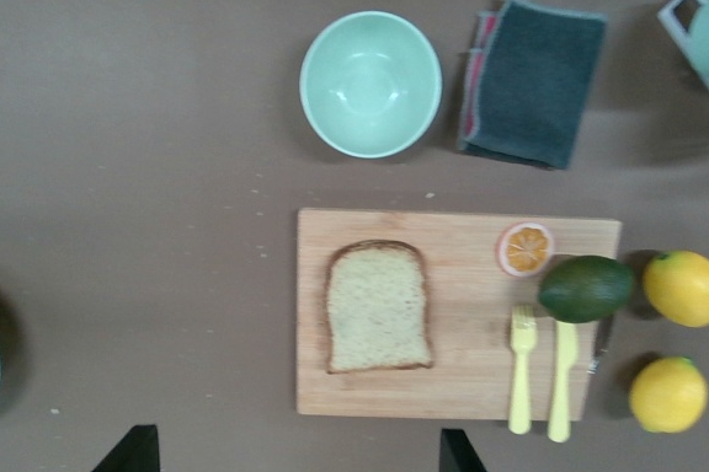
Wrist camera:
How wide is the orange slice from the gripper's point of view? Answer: 57 millimeters
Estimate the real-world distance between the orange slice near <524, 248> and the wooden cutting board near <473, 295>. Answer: 71 millimeters
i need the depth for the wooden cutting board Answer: 506 millimeters
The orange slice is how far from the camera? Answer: 486 millimeters
